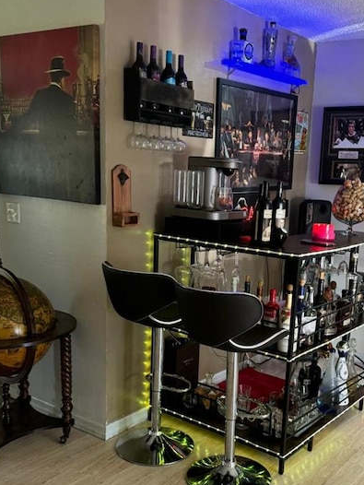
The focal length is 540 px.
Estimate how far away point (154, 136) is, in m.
2.877
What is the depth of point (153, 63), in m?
2.744
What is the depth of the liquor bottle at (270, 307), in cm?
276.2
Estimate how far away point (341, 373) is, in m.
3.225
